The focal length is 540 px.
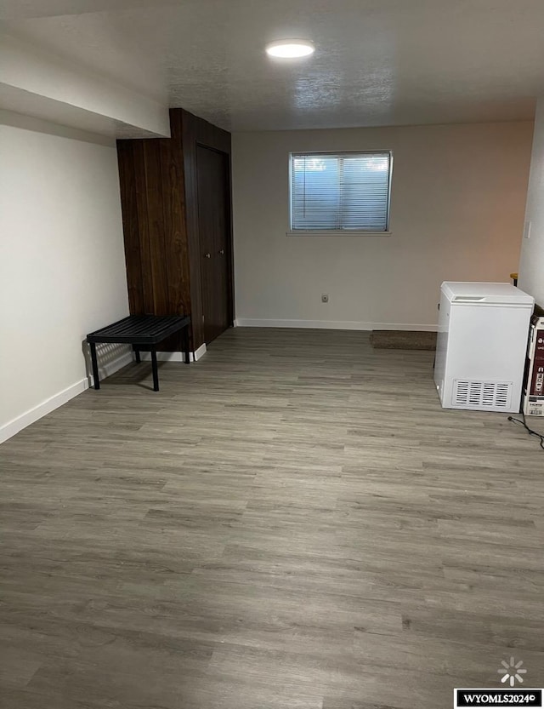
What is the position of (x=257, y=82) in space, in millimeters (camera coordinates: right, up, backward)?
(-98, 1785, -3572)

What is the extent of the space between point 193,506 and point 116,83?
273 centimetres

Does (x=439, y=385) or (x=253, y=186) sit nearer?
(x=439, y=385)

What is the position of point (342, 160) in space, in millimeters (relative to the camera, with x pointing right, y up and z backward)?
(784, 2141, -6016)

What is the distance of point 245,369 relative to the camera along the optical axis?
489 centimetres

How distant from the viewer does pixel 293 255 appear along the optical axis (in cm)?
631

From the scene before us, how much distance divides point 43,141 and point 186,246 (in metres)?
1.43

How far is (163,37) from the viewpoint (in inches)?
103

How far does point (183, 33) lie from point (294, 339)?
3726 millimetres

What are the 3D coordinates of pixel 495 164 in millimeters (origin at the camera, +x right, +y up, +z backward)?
(2322, 1965, -5645)

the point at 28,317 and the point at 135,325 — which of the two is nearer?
the point at 28,317

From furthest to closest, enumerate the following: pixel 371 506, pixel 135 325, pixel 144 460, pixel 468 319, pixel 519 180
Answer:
pixel 519 180 > pixel 135 325 > pixel 468 319 > pixel 144 460 > pixel 371 506

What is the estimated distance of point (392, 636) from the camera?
1.85m

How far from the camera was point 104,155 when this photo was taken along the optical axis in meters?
4.53

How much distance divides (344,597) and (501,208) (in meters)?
4.93

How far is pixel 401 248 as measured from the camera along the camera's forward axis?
605 centimetres

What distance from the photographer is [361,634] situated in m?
1.86

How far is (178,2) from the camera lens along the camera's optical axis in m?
1.82

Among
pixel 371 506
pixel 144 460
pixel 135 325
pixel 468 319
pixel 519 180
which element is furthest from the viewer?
pixel 519 180

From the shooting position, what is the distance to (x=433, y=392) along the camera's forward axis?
4230 mm

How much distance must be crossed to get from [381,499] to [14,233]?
2735mm

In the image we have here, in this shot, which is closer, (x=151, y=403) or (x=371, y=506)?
(x=371, y=506)

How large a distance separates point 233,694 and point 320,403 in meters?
2.54
